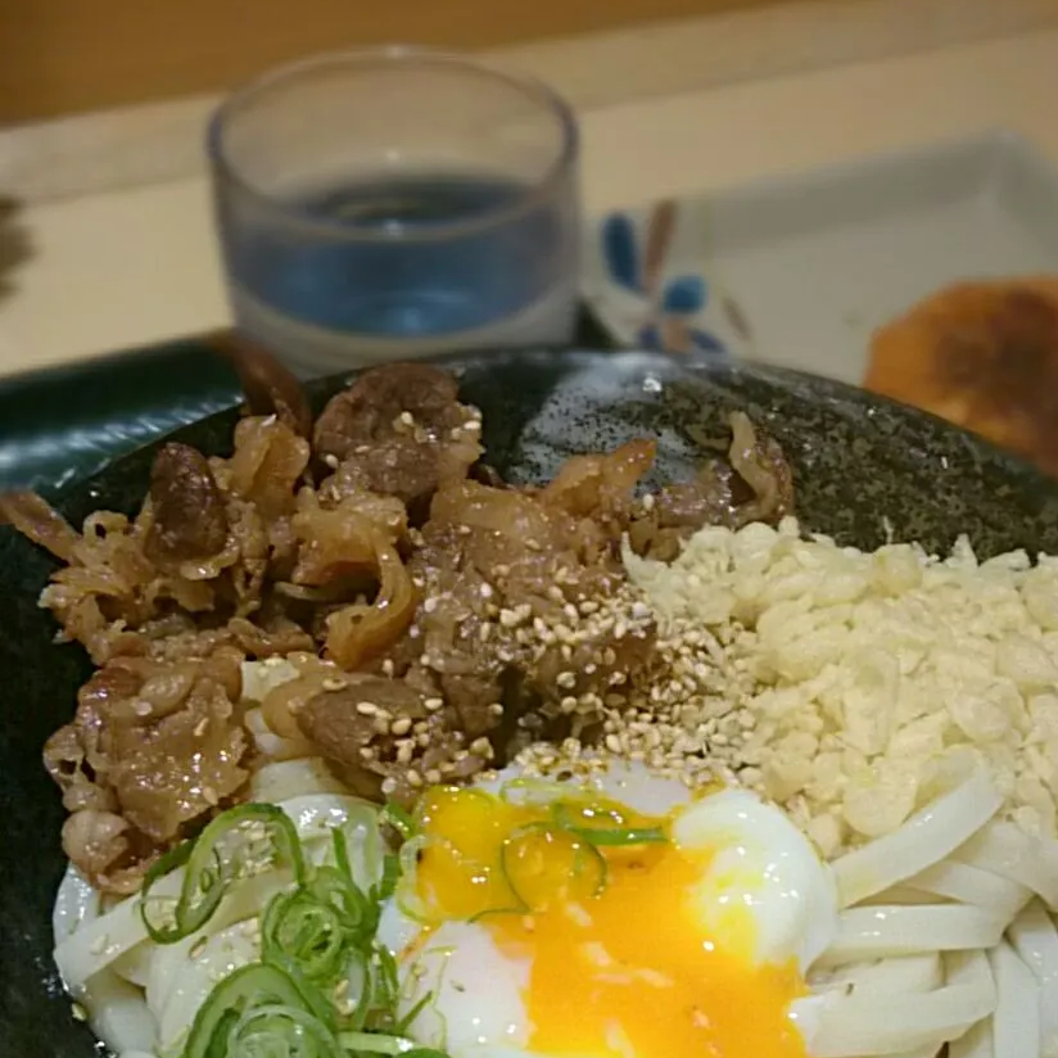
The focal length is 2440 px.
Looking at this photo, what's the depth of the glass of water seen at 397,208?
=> 22.7 inches
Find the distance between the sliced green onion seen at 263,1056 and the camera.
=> 12.9 inches
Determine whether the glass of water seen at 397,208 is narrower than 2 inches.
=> no
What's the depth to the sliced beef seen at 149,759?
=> 14.2 inches
